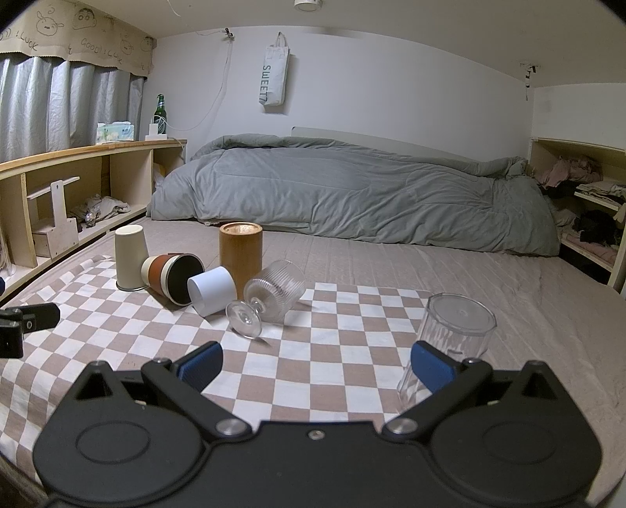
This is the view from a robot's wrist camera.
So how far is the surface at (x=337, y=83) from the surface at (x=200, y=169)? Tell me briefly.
About 77.6 centimeters apart.
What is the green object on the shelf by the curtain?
It is a glass bottle.
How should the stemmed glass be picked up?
Grip it gently and steadily, since it is lying on its side and could roll or break.
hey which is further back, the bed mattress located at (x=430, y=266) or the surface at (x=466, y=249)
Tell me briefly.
The surface at (x=466, y=249) is the farther one.
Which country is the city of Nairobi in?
Nairobi is in Kenya.
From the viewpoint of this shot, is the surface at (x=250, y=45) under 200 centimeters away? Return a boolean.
true
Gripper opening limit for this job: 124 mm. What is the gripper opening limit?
The gripper opening limit is 124 mm.
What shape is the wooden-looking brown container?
It is a cylinder.
